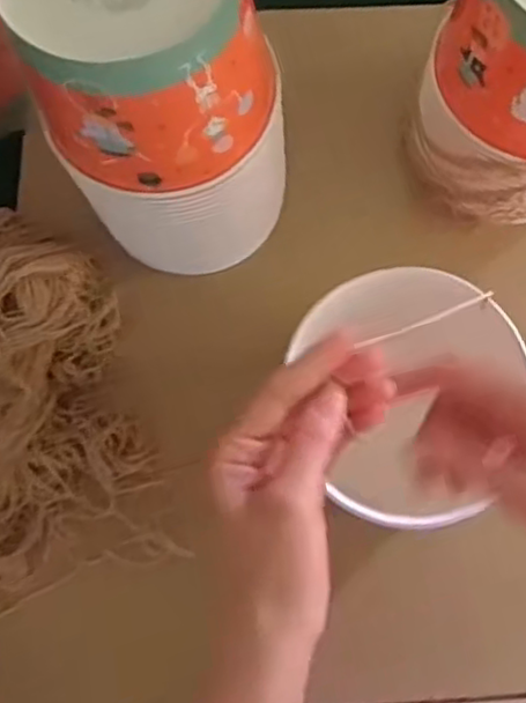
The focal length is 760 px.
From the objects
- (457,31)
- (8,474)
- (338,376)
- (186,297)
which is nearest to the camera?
(338,376)

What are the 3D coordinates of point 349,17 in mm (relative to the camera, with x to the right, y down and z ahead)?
(80, -315, 675)

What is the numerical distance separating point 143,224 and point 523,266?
33.7 cm

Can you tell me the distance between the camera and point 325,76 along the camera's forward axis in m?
0.699

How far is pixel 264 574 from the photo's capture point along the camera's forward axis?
0.312m

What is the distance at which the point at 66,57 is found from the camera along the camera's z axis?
0.384 meters

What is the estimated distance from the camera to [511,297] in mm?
684

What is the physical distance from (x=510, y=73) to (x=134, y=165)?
25.2cm

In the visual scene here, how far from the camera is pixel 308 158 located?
72.3 cm

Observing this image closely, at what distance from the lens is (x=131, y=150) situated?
452 millimetres

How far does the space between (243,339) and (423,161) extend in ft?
0.783

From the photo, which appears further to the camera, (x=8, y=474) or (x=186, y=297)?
(x=186, y=297)

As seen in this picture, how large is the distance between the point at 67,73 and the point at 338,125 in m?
0.373

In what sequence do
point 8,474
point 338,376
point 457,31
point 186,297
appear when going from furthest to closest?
point 186,297, point 8,474, point 457,31, point 338,376

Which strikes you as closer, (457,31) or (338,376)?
(338,376)

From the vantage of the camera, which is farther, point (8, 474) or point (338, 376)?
point (8, 474)

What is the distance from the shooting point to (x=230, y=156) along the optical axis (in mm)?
484

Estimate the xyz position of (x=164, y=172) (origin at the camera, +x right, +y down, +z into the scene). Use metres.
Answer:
(-0.061, -0.113, 0.475)

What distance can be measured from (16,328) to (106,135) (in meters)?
0.211

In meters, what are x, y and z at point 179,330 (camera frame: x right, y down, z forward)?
(-0.075, -0.023, 0.715)

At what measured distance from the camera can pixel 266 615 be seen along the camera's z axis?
1.020 ft

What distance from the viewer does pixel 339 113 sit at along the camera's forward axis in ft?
2.326

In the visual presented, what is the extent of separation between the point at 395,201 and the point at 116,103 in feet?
1.254
